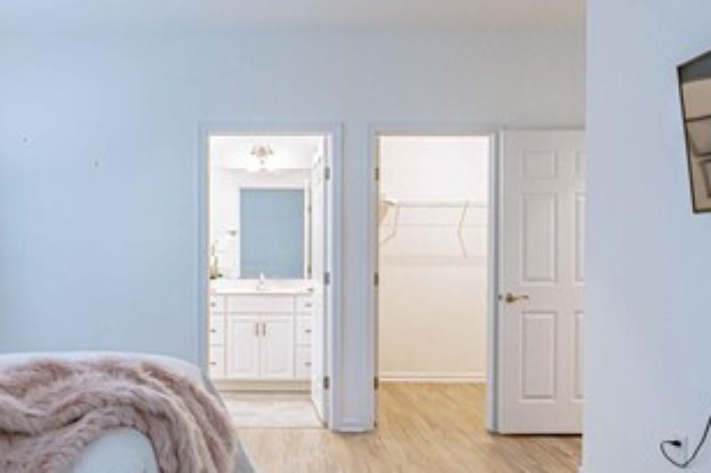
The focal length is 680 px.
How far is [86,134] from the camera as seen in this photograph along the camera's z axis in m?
4.37

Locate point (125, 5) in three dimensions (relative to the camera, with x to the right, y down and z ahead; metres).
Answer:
(-1.38, -1.37, 3.95)

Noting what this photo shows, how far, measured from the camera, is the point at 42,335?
4.28 meters

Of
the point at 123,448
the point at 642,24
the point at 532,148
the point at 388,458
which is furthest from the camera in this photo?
the point at 532,148

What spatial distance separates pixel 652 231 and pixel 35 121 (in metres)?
3.70

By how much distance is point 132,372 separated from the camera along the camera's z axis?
78.3 inches

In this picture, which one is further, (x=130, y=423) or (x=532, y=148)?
(x=532, y=148)

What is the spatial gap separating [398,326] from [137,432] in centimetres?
517

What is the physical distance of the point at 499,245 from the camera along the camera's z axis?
4528mm

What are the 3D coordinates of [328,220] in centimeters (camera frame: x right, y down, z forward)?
(-20, -10, 455)

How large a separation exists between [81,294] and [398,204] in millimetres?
3309

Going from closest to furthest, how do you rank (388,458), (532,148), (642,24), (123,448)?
(123,448), (642,24), (388,458), (532,148)

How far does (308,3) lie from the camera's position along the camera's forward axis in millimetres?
4032

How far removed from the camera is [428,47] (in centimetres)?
462

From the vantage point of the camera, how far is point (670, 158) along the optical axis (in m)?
2.92

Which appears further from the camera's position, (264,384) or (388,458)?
(264,384)

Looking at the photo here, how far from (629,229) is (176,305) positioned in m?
2.74

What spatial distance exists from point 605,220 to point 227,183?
3.68 metres

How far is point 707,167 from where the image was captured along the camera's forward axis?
2.55 metres

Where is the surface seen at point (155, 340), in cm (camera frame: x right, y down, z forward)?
(-135, 70, 437)

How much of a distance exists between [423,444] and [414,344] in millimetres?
2398

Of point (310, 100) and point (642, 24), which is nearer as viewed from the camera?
point (642, 24)

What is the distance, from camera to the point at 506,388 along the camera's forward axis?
450 centimetres
